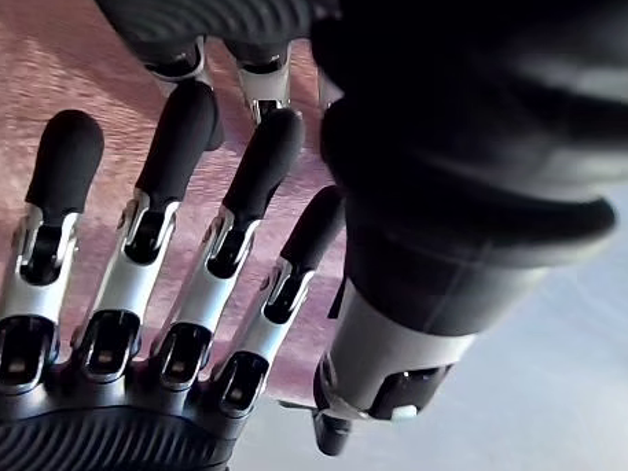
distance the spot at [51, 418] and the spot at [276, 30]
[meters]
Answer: I get 0.099 meters.
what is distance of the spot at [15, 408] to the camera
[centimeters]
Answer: Looks like 9.7 centimeters.
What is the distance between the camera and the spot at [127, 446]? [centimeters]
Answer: The camera is 10.2 centimeters from the spot at [127, 446].
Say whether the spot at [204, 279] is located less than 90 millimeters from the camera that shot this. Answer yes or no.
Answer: no
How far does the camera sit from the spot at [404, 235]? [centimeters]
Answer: About 6.4 centimeters.
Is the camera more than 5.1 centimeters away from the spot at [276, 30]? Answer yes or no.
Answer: yes
